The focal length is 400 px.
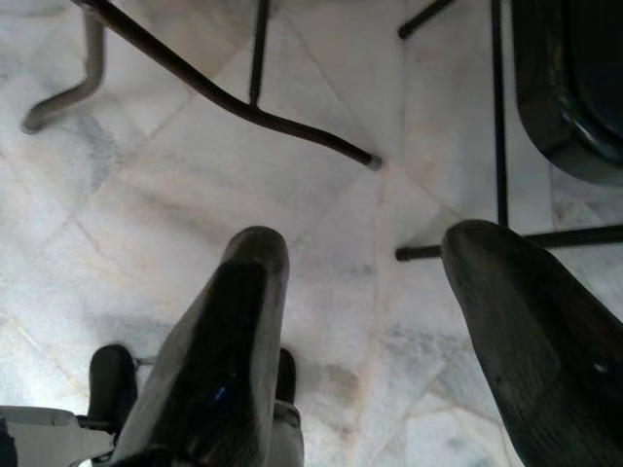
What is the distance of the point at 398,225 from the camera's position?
25.25 inches

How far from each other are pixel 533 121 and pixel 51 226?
2.310ft

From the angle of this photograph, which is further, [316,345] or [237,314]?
[316,345]

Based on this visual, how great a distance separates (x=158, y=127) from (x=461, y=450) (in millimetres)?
713

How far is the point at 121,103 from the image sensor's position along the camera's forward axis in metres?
0.683

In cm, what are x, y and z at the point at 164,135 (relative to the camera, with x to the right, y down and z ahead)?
(-25.3, -16.1, 67.0)

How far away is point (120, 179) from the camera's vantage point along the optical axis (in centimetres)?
66.0

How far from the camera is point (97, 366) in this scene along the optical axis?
593mm

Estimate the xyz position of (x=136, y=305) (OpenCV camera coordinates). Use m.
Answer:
(-0.279, 0.122, 0.624)

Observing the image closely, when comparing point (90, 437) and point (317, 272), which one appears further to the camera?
point (317, 272)

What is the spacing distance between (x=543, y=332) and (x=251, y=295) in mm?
48

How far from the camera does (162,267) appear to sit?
63.4 cm

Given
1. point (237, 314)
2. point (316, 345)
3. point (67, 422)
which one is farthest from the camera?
point (316, 345)

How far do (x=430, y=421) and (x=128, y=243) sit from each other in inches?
21.86

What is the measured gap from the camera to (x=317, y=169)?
25.89 inches

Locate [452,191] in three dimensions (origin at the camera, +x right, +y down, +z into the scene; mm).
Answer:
(233, -64, 648)

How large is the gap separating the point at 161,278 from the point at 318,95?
40.5 cm

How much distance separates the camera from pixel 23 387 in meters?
0.612

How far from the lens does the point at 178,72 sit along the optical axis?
1.355 ft

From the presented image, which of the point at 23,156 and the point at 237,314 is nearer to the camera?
the point at 237,314

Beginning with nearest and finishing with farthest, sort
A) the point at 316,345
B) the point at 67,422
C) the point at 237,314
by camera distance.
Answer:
1. the point at 237,314
2. the point at 67,422
3. the point at 316,345

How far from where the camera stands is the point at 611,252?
62.3 cm

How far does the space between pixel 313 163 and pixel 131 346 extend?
414 millimetres
